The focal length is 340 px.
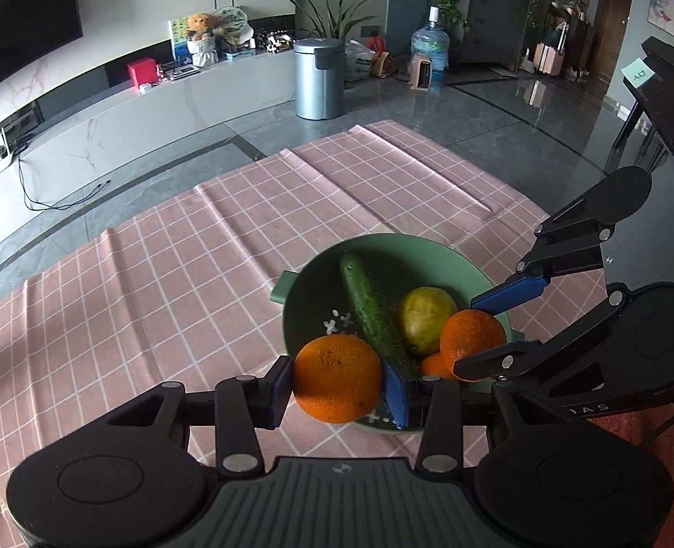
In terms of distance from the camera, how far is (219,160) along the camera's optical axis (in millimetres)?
1329

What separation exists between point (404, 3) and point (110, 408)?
2.821m

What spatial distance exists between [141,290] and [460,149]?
148.3 centimetres

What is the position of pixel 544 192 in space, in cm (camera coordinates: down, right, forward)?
(-37.1, 92.2, 128.0)

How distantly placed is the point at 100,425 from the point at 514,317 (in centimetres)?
41.1

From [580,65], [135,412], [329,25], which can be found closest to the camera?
[135,412]

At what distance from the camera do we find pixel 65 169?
1130mm

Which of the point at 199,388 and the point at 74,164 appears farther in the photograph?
the point at 74,164

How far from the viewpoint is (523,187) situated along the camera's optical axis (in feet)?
4.214

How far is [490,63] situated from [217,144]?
2.914m

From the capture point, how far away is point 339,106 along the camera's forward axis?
1565 millimetres

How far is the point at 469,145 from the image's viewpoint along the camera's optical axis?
1.484 meters

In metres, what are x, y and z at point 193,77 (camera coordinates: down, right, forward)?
(-0.934, -0.678, 1.313)

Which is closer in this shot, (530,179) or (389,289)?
(389,289)

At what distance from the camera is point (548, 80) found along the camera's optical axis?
9.487 ft

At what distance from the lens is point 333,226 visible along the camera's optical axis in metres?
0.460

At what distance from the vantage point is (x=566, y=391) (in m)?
0.104
